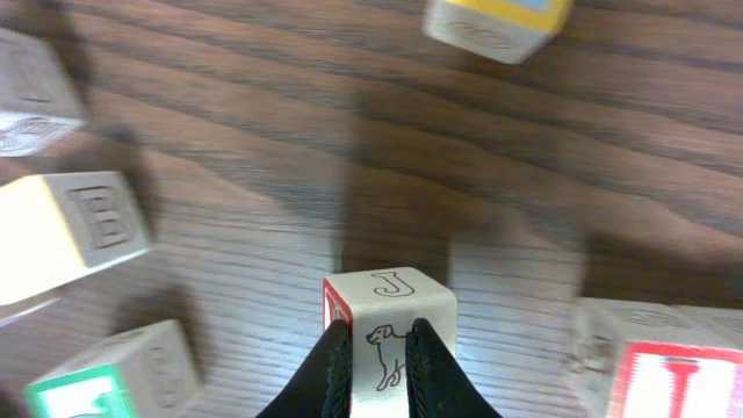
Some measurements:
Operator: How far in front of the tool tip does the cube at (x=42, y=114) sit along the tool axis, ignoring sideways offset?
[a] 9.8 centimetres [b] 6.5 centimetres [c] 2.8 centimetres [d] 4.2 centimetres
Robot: d
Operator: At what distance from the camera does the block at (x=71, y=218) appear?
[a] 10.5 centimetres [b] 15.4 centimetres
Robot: a
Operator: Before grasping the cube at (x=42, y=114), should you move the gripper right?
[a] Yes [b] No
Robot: b
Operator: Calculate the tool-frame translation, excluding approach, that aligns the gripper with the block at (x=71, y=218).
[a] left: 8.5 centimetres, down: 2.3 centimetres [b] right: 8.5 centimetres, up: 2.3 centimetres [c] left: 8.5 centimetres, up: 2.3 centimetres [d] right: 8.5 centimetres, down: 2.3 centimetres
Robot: c
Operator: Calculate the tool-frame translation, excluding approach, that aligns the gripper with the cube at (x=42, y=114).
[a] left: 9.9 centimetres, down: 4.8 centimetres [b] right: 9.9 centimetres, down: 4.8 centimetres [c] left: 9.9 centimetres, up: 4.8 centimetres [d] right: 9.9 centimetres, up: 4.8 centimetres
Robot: c
